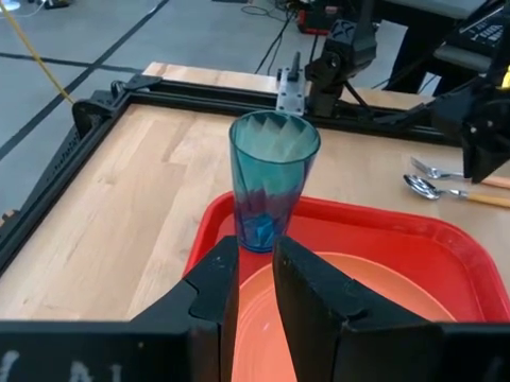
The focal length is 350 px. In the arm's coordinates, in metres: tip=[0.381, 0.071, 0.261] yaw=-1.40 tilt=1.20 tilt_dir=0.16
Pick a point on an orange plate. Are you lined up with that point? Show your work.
Orange plate: at (261, 365)
Spot straight below the gripper: below the picture
Gap right in the picture ≈ 0.031 m
Gap up in the picture ≈ 0.070 m
Picture right, in the arm's axes = (cos(yaw), sin(yaw)) = (cos(-1.40), sin(-1.40)) = (0.170, -0.985)
Picture up, in the arm's axes = (-sin(yaw), cos(yaw)) = (0.985, 0.170)
Move = gap right × picture right + gap up × picture up = 0.031 × (0.170, -0.985) + 0.070 × (0.985, 0.170) = (0.074, -0.019) m
Goal = tip + move = (0.381, 0.071) + (0.074, -0.019) = (0.455, 0.052) m
Length of the move = √(0.074² + (-0.019)²) = 0.076 m
Lined up (within 0.02 m)? 0.076 ≥ 0.02, so no
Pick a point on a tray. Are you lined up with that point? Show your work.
Tray: at (412, 243)
Spot straight below the gripper: below the picture
Gap right in the picture ≈ 0.242 m
Gap up in the picture ≈ 0.225 m
Picture right, in the arm's axes = (cos(yaw), sin(yaw)) = (cos(-1.40), sin(-1.40)) = (0.170, -0.985)
Picture up, in the arm's axes = (-sin(yaw), cos(yaw)) = (0.985, 0.170)
Move = gap right × picture right + gap up × picture up = 0.242 × (0.170, -0.985) + 0.225 × (0.985, 0.170) = (0.263, -0.200) m
Goal = tip + move = (0.381, 0.071) + (0.263, -0.200) = (0.644, -0.129) m
Length of the move = √(0.263² + (-0.200)²) = 0.330 m
Lined up (within 0.02 m)? 0.330 ≥ 0.02, so no
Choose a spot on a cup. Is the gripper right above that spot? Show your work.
Cup: at (273, 138)
Spot straight below the gripper: below the picture
Gap right in the picture ≈ 0.046 m
Gap up in the picture ≈ 0.263 m
Picture right, in the arm's axes = (cos(yaw), sin(yaw)) = (cos(-1.40), sin(-1.40)) = (0.170, -0.985)
Picture up, in the arm's axes = (-sin(yaw), cos(yaw)) = (0.985, 0.170)
Move = gap right × picture right + gap up × picture up = 0.046 × (0.170, -0.985) + 0.263 × (0.985, 0.170) = (0.267, -0.001) m
Goal = tip + move = (0.381, 0.071) + (0.267, -0.001) = (0.648, 0.070) m
Length of the move = √(0.267² + (-0.001)²) = 0.267 m
Lined up (within 0.02 m)? 0.267 ≥ 0.02, so no
